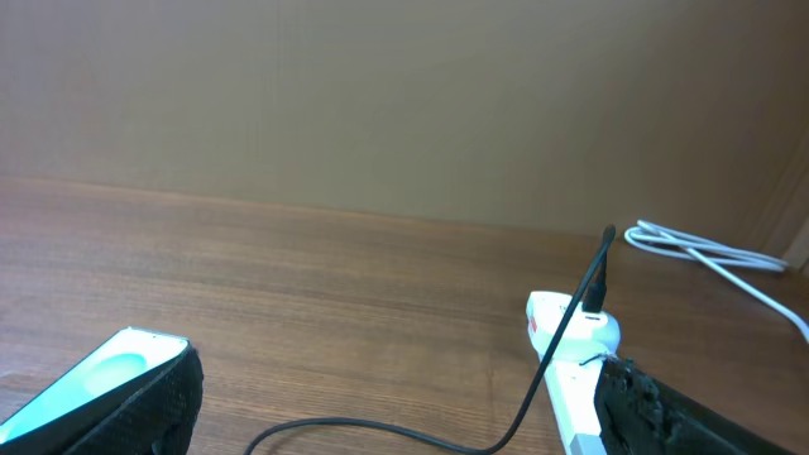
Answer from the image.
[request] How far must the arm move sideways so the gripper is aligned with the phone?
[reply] left: 8.6 inches
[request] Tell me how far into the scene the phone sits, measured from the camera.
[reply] 12.7 inches
